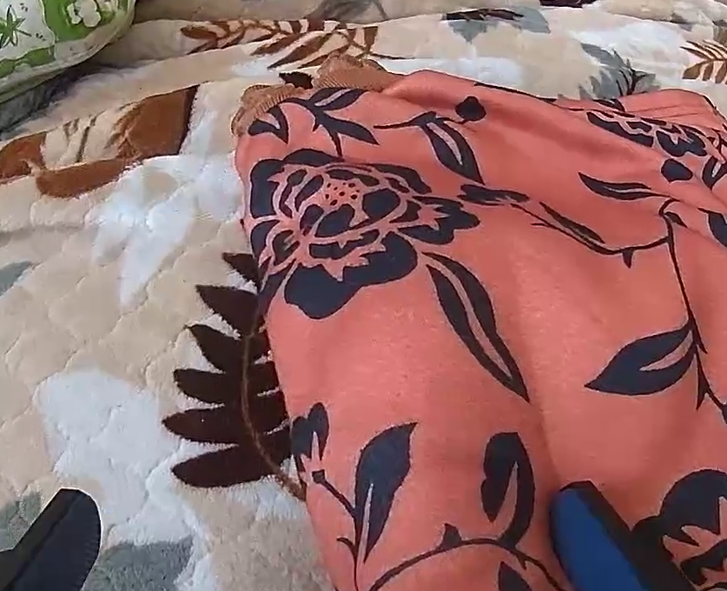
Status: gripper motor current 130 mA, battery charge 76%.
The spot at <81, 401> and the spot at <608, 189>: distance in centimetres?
Roughly 20.1 centimetres.

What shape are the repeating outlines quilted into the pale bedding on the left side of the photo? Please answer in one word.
Scalloped

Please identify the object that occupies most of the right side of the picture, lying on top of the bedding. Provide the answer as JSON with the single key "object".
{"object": "garment"}

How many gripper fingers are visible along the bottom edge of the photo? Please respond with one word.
Two

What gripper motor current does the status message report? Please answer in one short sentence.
The reported gripper motor current is 130 mA.

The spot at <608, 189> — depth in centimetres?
Roughly 17.9 centimetres.

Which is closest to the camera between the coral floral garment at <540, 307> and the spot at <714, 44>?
The coral floral garment at <540, 307>.

